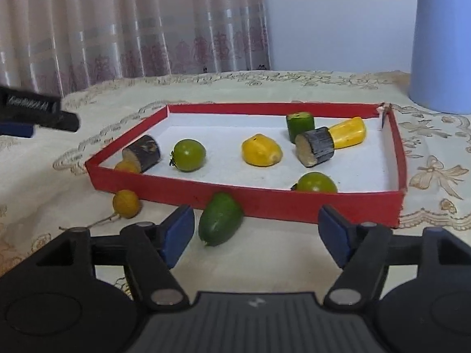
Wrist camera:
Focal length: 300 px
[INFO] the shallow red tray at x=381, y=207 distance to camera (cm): 20.8
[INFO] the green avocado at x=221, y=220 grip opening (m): 0.029
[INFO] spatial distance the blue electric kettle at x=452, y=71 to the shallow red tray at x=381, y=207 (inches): 12.6
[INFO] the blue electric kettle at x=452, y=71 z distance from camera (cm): 39.4
